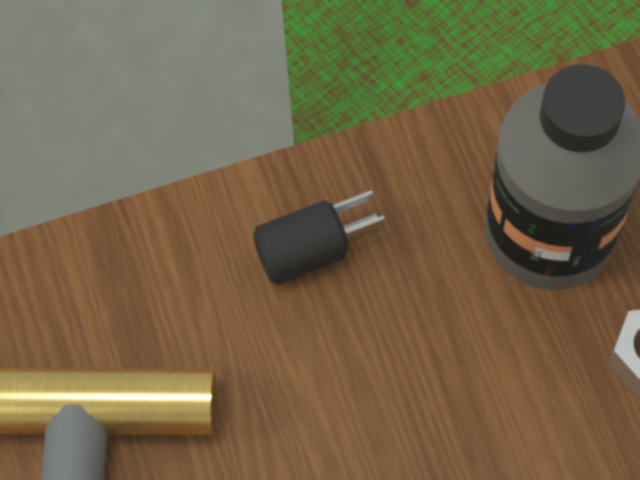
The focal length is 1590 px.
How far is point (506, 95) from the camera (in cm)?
71.4
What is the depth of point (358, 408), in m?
0.656
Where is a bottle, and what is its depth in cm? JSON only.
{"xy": [563, 179], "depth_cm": 59.6}
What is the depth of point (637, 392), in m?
0.652
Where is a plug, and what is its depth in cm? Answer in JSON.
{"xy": [309, 238], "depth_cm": 65.8}
